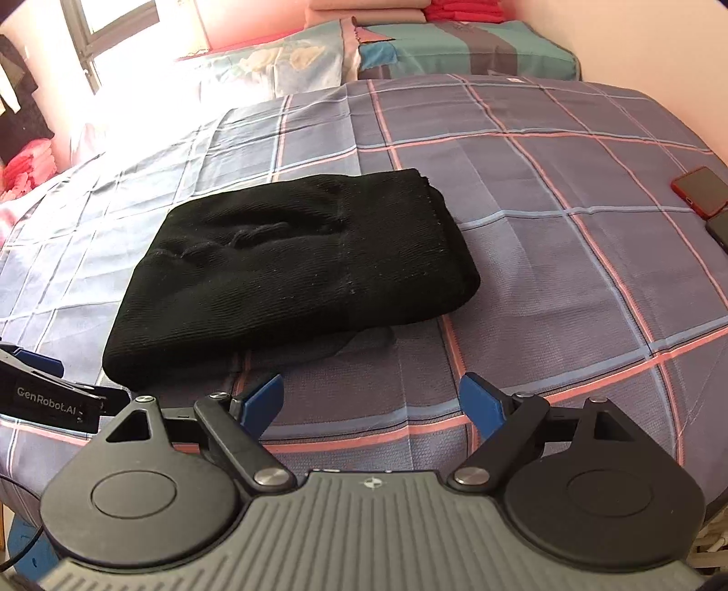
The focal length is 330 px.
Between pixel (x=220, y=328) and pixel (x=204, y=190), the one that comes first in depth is pixel (x=220, y=328).
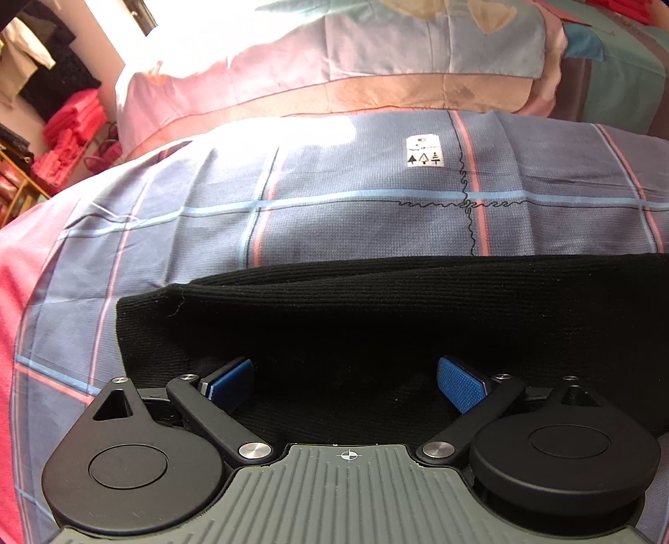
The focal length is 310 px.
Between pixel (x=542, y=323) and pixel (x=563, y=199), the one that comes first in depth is pixel (x=542, y=323).
